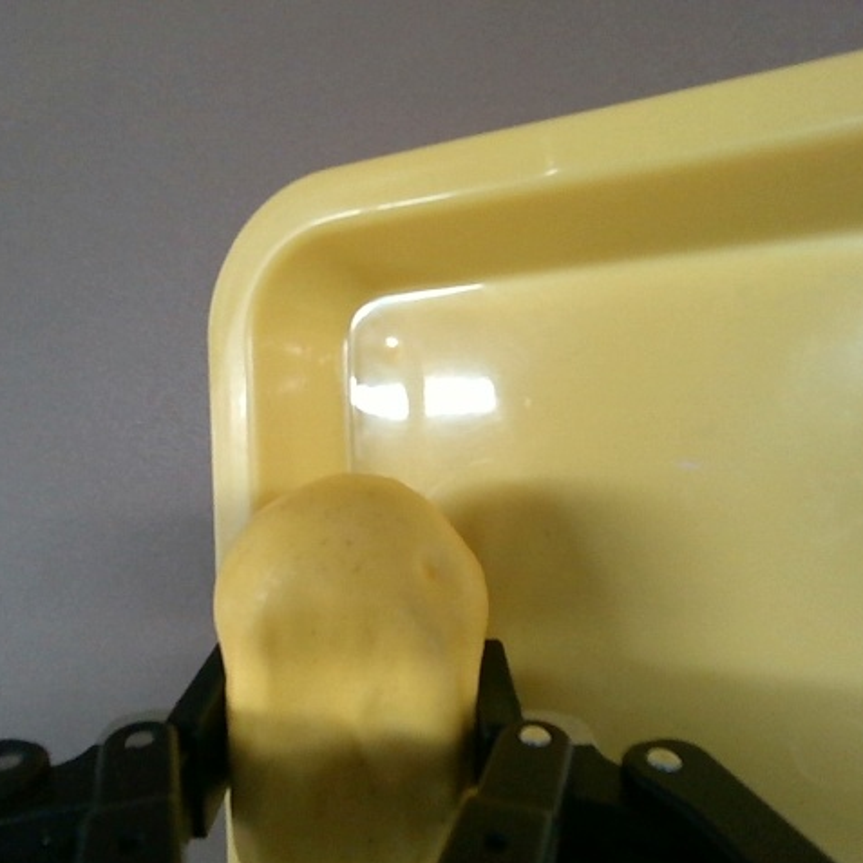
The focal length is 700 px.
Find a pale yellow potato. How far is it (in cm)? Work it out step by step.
Location: (351, 592)
Endpoints: (227, 671), (478, 671)
Span in pixels = 478 - 227 = 251 px
Physical span ~ 4.7 cm
Depth = focal length * physical span / span in pixels = 700 * 4.7 / 251 = 13.1 cm
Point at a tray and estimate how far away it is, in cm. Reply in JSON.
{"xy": [661, 335], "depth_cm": 16.3}
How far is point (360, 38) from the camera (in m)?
0.198
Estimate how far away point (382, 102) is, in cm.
19.5
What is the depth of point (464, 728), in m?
0.128
